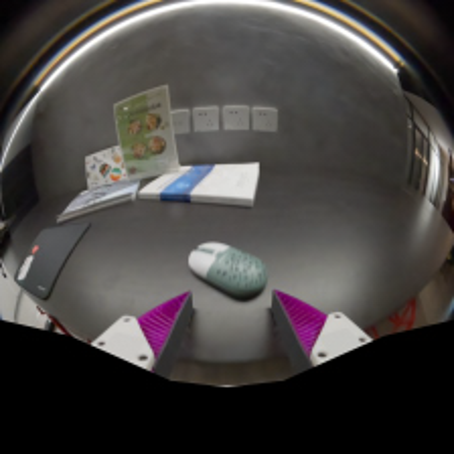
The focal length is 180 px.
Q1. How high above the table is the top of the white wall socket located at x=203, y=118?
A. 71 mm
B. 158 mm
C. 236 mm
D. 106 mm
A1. C

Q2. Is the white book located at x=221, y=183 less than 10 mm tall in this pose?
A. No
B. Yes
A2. A

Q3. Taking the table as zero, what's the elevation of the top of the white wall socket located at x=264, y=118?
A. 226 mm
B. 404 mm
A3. A

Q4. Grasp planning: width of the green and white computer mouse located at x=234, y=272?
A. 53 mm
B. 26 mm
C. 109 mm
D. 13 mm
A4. A

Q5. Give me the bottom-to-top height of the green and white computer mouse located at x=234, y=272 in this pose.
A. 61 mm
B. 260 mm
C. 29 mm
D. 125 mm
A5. C

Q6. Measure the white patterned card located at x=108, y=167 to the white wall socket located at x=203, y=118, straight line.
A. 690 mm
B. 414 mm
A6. B

